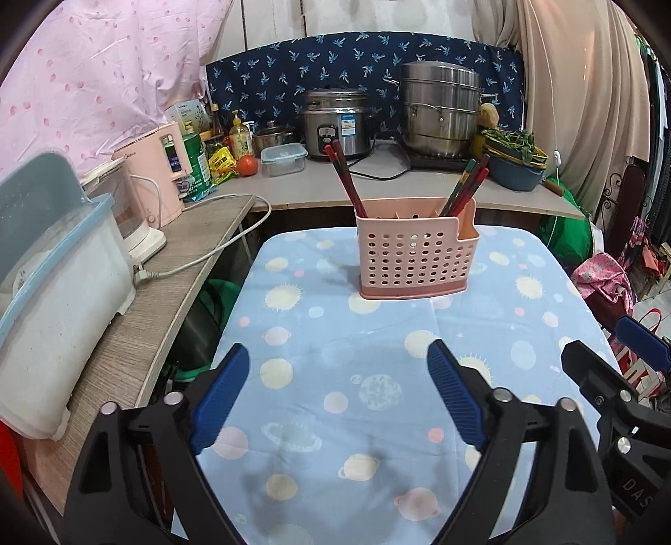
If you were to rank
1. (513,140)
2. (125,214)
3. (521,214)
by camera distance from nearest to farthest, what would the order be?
1. (125,214)
2. (513,140)
3. (521,214)

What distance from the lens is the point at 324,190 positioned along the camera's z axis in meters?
0.663

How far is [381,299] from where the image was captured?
406mm

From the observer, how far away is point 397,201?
36.5 centimetres

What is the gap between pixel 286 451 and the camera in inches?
9.38

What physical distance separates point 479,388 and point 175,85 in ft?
3.912

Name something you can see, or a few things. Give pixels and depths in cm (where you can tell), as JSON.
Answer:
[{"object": "blue planet-print tablecloth", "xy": [377, 377], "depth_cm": 30.6}, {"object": "wooden shelf", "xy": [168, 284], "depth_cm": 37.1}, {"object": "plastic bin", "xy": [54, 302]}, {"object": "pink kettle", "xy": [162, 172], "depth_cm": 49.7}, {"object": "rice cooker", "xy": [336, 123], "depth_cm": 74.2}, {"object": "back counter", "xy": [377, 184], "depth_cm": 67.6}]

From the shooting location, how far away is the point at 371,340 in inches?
13.76

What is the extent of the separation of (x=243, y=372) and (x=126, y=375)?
29.5 cm

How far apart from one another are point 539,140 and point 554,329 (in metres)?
0.992

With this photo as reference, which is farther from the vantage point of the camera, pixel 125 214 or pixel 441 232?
pixel 125 214

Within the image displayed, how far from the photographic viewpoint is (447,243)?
33.6 centimetres

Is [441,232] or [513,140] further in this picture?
[513,140]

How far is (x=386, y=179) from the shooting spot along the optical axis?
70.1 centimetres

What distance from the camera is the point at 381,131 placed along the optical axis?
3.429 ft

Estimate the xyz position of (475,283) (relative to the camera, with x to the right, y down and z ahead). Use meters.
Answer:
(0.246, 0.020, 0.409)

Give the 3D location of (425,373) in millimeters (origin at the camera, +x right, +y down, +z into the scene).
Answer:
(115, 132, 300)

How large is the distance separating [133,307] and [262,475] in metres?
0.332
